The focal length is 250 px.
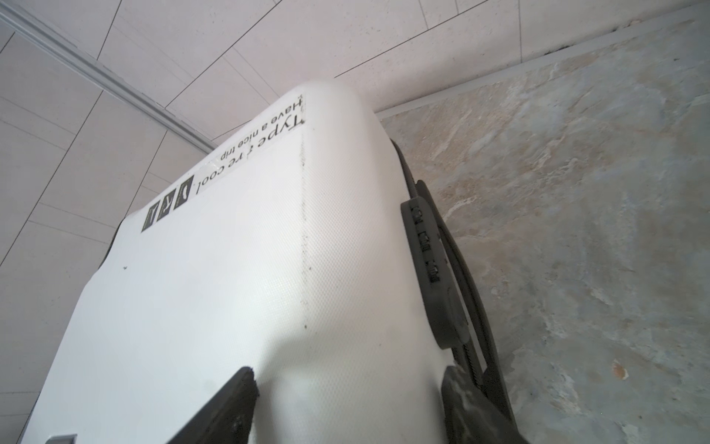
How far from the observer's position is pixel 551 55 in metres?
0.302

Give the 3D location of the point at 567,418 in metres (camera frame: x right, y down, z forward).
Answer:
(0.177, 0.129, 0.193)

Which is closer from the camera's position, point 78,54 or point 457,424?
point 457,424

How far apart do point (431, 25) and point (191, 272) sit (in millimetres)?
391

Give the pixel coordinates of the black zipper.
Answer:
(468, 348)

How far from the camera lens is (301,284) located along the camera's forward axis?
0.097 m

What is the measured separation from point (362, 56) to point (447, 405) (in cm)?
44.0

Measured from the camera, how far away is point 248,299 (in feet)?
0.370

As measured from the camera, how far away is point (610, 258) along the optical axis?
20.9cm

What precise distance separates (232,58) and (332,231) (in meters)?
0.503

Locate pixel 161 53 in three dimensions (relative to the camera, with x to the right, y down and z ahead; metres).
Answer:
(-0.350, -0.339, 0.483)

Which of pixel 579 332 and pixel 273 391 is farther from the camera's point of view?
pixel 579 332

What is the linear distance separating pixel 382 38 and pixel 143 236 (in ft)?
1.244

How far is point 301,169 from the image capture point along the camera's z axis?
0.413 feet

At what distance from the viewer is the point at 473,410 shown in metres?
0.069

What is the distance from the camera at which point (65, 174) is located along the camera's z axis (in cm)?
54.0

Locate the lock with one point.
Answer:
(433, 269)

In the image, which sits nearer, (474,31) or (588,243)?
(588,243)

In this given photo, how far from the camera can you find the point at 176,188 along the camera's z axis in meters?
0.220
